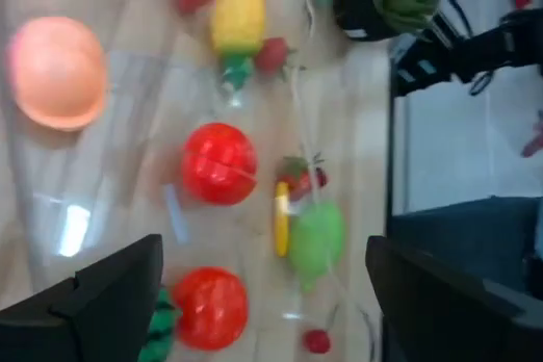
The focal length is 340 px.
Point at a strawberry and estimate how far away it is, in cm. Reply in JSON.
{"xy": [270, 57], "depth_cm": 31.4}
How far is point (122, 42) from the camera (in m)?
0.24
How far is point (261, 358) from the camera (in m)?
0.28
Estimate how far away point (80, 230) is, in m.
0.21
